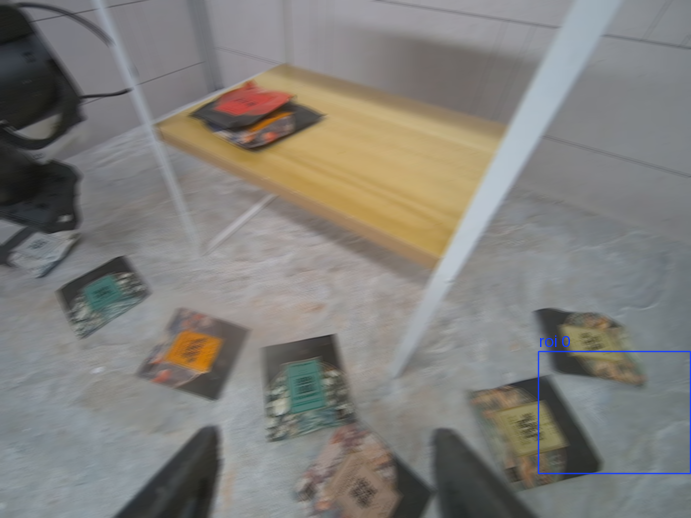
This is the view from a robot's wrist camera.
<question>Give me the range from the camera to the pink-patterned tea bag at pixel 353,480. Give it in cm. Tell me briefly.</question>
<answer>Approximately 24.4cm.</answer>
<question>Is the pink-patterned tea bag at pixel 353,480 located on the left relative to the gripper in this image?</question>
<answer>no</answer>
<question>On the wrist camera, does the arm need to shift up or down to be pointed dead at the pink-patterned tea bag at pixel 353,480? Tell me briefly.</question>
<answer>Should be down.</answer>
